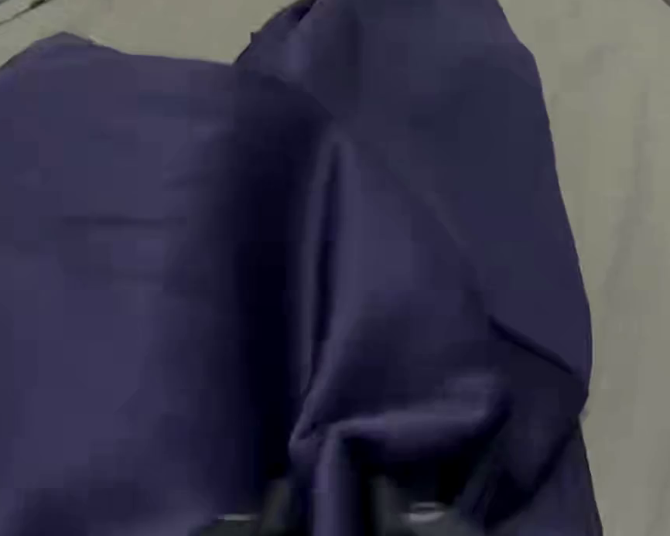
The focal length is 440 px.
What's the z-distance of pixel [646, 64] from the camera?
Options: 0.16m | 0.52m | 0.09m | 0.29m
Answer: 0.29m
How far back from the lens is pixel [490, 501]?
Options: 0.11m | 0.05m
Answer: 0.11m
Can you tell how far pixel [604, 240] is from the camera?
Options: 0.18m | 0.02m | 0.09m | 0.05m
Answer: 0.18m
Does pixel [596, 405] appear deeper in the image than pixel [548, 93]?
Options: Yes | No
Answer: No
Find the depth of pixel [534, 521].
Options: 0.11m | 1.14m | 0.52m | 0.24m
Answer: 0.11m
Depth of pixel [566, 96] from the viewer?
Options: 0.14m | 0.25m | 0.86m | 0.47m
Answer: 0.25m
